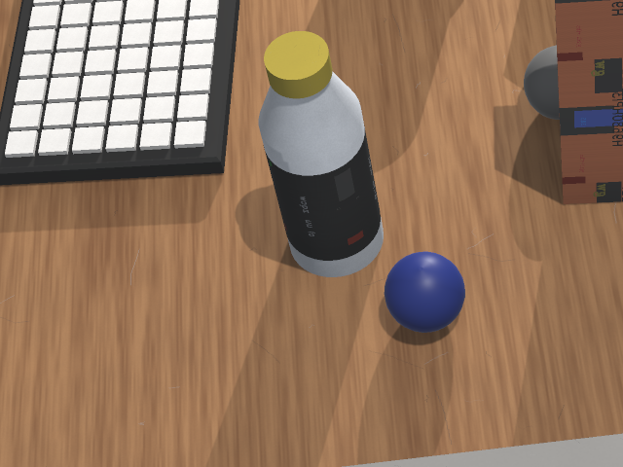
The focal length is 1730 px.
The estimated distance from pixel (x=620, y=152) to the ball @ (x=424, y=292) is 12 cm.
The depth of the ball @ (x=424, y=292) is 83 cm.
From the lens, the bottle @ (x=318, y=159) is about 81 cm away.
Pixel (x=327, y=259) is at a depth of 88 cm.
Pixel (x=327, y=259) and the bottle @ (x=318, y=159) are 8 cm apart.
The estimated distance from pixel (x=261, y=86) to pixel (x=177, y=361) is 18 cm.
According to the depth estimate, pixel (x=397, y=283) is 84 cm from the camera.
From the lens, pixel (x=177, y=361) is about 87 cm away.
